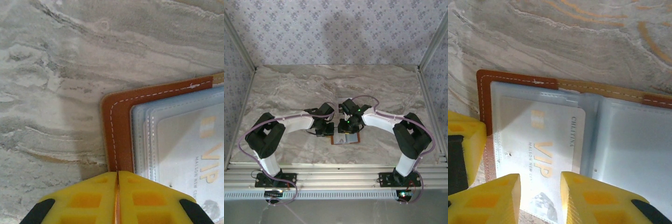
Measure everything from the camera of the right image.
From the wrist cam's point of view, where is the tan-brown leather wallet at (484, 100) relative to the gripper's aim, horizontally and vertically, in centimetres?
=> left: 3.8 / up: 2.5
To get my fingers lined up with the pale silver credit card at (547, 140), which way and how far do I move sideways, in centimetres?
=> right: 0.4
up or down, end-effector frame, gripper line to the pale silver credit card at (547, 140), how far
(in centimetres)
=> up: 1.1
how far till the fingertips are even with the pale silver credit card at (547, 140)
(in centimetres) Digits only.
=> 2.1
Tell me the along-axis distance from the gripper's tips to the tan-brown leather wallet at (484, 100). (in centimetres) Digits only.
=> 4.8
